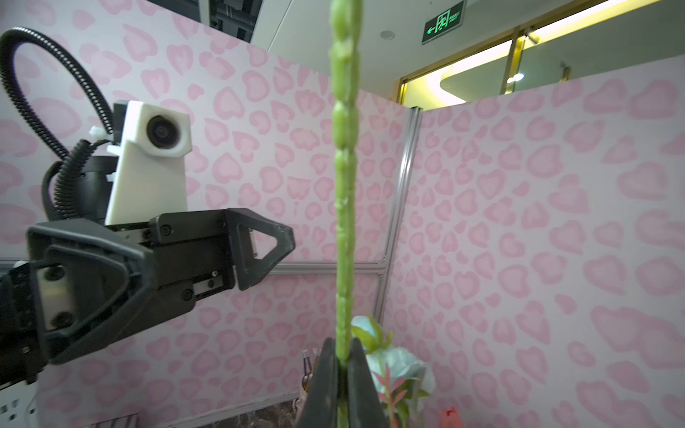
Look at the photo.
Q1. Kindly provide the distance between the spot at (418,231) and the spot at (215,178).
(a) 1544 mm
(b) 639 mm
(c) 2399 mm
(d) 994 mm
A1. b

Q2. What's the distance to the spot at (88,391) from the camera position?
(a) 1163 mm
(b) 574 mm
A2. b

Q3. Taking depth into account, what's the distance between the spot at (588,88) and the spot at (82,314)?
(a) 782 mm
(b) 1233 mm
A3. a

